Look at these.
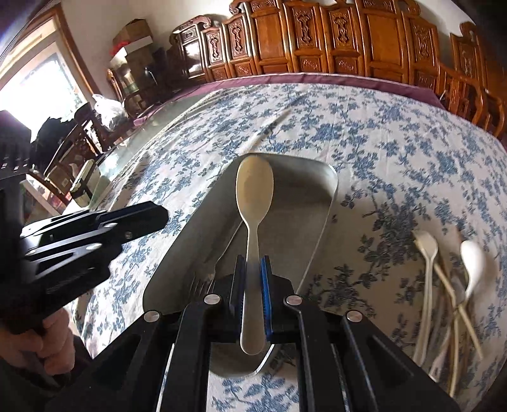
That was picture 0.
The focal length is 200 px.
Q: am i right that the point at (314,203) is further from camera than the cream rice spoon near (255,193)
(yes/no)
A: yes
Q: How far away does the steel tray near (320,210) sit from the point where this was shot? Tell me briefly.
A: Roughly 21.5 centimeters from the viewpoint.
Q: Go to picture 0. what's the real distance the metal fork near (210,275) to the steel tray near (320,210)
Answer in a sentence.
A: They're about 14.5 centimeters apart.
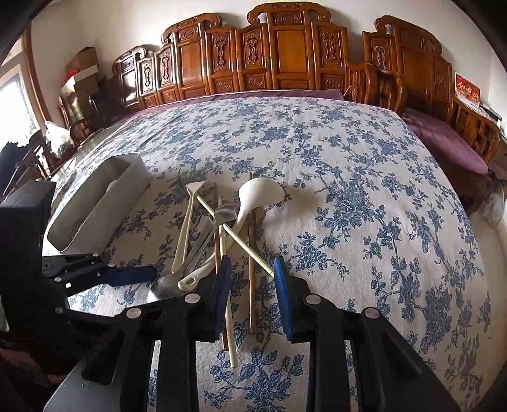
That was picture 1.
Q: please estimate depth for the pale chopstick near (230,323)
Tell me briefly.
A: Approximately 14.4 centimeters.
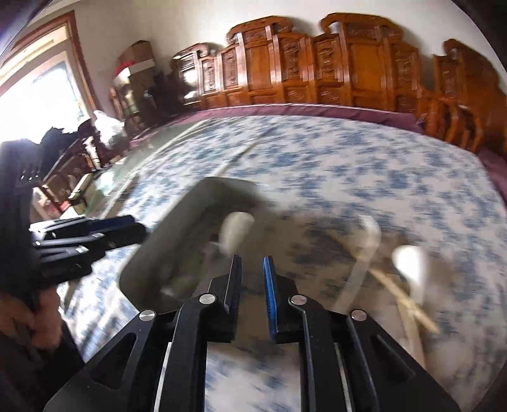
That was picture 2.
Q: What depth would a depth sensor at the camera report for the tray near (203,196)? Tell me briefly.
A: Approximately 30.4 centimeters.
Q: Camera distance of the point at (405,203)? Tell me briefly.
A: Close to 24.3 centimeters.
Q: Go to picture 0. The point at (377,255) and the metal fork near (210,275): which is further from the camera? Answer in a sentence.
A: The metal fork near (210,275) is more distant.
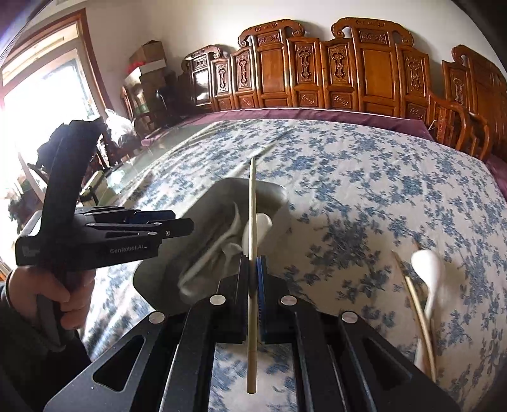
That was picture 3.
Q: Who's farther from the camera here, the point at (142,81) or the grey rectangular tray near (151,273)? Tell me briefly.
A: The point at (142,81), I'd say.
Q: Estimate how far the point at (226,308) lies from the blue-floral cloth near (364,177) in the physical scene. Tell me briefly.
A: Close to 34.2 centimeters.
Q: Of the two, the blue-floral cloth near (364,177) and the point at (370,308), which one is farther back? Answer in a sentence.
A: The blue-floral cloth near (364,177) is more distant.
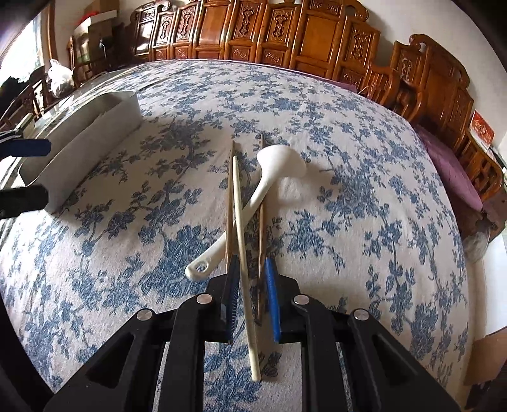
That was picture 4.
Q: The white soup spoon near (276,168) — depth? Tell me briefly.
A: Close to 17.9 centimeters.
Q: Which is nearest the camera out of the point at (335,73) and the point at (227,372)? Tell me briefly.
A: Should be the point at (227,372).
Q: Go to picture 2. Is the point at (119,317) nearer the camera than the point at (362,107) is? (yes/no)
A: yes
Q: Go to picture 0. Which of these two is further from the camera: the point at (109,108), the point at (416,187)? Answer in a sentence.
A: It's the point at (109,108).
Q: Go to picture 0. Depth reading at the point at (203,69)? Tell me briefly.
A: About 124.3 centimeters.
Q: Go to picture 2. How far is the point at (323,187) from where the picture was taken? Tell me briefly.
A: Maybe 30.8 centimeters.
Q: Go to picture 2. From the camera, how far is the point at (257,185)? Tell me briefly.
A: Roughly 25.6 centimeters from the viewpoint.
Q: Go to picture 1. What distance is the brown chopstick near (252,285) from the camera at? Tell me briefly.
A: 16.7 centimeters.
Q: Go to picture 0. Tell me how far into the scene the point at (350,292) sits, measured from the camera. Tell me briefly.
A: Close to 15.6 centimeters.
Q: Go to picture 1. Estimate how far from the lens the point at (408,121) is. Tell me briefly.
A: Around 55.9 centimeters.
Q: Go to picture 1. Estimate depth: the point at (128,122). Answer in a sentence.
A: Its depth is about 68.4 centimeters.
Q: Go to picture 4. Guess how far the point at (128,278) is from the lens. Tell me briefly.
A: Maybe 12.4 centimeters.
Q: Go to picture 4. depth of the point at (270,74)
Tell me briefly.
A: Roughly 43.0 centimeters.
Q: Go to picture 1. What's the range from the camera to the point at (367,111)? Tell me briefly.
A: Around 43.0 centimeters.
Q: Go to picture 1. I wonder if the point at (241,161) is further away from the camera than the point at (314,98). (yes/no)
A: no
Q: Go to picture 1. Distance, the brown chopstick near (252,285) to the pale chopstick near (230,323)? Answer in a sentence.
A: I get 4.0 centimeters.
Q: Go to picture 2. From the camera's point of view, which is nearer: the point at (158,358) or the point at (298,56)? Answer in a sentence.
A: Pretty sure it's the point at (158,358).
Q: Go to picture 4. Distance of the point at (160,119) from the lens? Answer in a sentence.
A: I'd say 25.5 centimeters.
